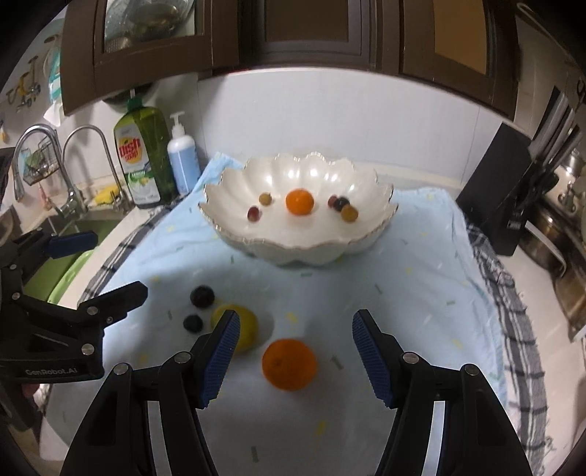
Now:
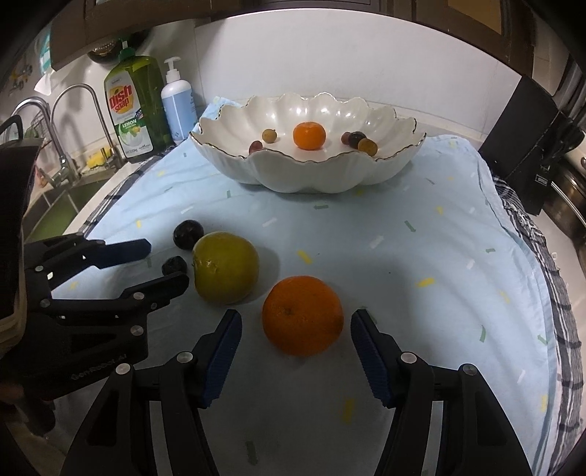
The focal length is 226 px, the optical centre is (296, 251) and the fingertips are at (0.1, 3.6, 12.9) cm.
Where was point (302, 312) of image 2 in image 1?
[288, 364]
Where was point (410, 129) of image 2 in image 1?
[387, 197]
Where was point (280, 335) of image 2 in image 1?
[274, 377]
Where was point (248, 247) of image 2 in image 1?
[249, 314]
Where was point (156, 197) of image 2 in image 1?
[169, 255]
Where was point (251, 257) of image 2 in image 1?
[252, 322]
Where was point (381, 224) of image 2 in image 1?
[355, 288]
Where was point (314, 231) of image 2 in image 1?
[300, 297]
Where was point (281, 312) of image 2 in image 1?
[274, 363]
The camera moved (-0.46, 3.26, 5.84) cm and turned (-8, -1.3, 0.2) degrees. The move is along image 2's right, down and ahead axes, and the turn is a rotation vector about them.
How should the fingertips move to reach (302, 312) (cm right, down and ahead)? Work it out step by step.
Match in image 1: (288, 364)
Lens distortion: too large to triangulate
Estimated depth: about 11.0 cm
Right of the camera = (x - centre x) * depth / focal length = (302 - 296) * 11.0 / 226 = 0.3 cm
Down from the camera = (y - centre y) * depth / focal length = (312 - 251) * 11.0 / 226 = 3.0 cm
From the fingertips = (right, down, depth) - fingertips = (0.3, 3.0, 11.0) - (0.1, 3.6, 12.9) = (0.2, -0.6, -1.9) cm
If I closed now, would that point be between the fingertips? maybe
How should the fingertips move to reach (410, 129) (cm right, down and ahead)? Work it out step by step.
Match in image 1: (387, 197)
Lens distortion: too large to triangulate
Estimated depth: about 22.9 cm
Right of the camera: about 14.5 cm
Down from the camera: about -15.5 cm
From the fingertips = (right, down, depth) - fingertips = (14.5, -15.5, 22.9) - (0.1, 3.6, 12.9) = (14.4, -19.1, 10.0) cm
If I closed now, would that point be between the fingertips? no
